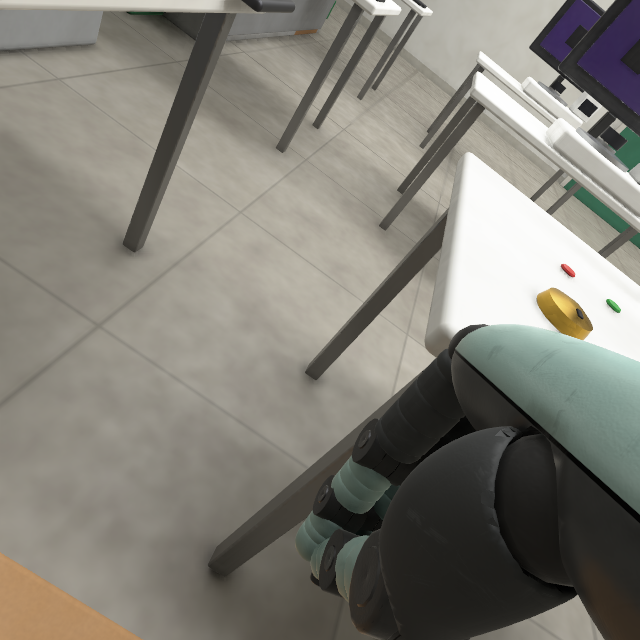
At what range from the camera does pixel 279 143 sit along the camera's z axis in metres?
2.243

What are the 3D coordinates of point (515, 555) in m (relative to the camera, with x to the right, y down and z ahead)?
(0.030, 0.036, 0.070)

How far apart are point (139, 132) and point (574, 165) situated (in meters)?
1.752

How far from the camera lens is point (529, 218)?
0.866 meters

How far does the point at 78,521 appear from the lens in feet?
2.688

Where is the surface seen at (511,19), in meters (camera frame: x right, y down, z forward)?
(2.422, -3.800, 5.797)

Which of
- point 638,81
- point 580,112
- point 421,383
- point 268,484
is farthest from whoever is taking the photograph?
point 580,112

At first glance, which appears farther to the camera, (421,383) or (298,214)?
(298,214)

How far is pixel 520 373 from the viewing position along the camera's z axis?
3.37 inches

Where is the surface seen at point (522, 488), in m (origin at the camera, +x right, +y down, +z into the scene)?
(0.030, 0.025, 0.068)

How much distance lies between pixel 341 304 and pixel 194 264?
55.9cm

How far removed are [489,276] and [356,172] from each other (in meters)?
2.228

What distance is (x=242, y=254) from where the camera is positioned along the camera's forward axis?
157.3 centimetres

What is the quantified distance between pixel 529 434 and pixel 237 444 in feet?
3.520

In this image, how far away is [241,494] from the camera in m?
1.016

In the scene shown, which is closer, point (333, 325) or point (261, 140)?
point (333, 325)

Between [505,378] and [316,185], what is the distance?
2.254 m

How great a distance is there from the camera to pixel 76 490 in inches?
33.42

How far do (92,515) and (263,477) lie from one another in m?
0.368

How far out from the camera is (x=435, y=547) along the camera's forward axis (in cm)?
7.6

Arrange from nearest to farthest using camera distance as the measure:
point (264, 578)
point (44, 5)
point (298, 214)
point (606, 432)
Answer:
point (606, 432)
point (44, 5)
point (264, 578)
point (298, 214)

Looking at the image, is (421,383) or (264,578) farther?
(264,578)

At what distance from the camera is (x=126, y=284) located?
1221 mm
